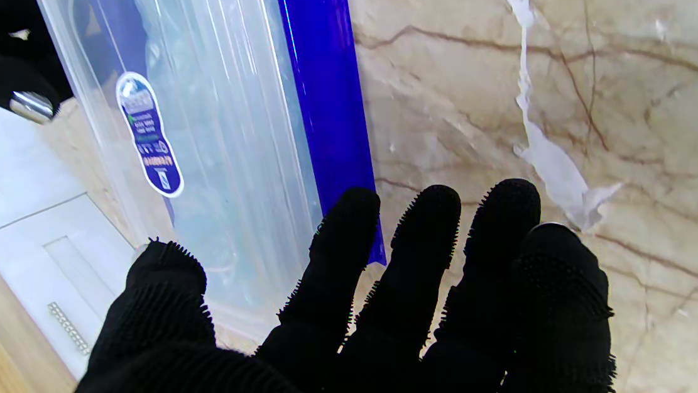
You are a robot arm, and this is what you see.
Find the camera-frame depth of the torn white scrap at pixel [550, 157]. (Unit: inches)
5 in

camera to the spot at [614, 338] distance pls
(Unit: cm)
14 cm

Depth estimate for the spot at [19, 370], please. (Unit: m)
0.33 m

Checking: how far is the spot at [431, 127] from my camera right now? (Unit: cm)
15 cm

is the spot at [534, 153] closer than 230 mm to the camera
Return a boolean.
true

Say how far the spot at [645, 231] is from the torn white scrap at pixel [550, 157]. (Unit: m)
0.04 m

